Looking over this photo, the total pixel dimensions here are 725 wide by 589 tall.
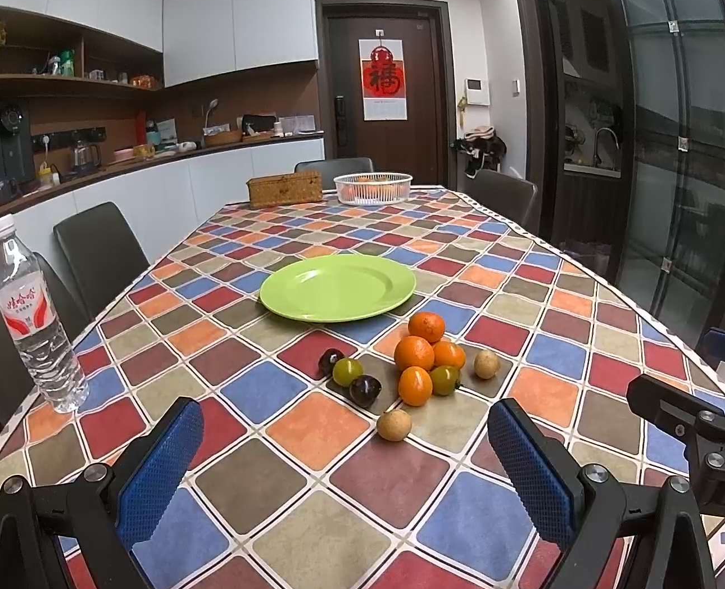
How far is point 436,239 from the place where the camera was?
0.719 m

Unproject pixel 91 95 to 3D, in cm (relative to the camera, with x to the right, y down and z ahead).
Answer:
(-148.9, -113.1, 123.7)

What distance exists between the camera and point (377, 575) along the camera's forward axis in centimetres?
15.7

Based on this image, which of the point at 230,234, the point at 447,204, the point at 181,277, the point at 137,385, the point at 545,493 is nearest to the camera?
the point at 545,493

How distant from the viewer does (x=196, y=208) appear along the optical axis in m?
2.036

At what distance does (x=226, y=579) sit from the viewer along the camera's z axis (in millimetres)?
148

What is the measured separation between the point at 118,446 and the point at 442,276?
19.40 inches

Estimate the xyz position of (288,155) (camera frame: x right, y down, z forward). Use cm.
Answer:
(-45.7, -87.5, 202.3)

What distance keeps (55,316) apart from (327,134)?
7.435 feet

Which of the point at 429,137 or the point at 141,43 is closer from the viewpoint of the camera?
the point at 141,43

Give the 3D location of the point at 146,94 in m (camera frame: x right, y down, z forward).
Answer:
(-1.398, -1.337, 1.673)

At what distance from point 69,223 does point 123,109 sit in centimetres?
141.2

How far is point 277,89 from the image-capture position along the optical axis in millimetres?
2039

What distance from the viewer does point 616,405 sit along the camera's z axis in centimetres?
26.1

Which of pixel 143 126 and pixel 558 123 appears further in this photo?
pixel 143 126

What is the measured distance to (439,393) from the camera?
0.298m

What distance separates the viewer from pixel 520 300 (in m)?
0.460

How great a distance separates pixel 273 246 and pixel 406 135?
2148mm

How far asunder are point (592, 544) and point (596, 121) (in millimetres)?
3328

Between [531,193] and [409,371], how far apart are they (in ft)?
2.340

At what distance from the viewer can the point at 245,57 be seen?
1.677 m

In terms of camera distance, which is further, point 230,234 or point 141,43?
point 141,43

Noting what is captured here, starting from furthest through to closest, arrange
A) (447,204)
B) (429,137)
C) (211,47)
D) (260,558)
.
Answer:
1. (429,137)
2. (211,47)
3. (447,204)
4. (260,558)
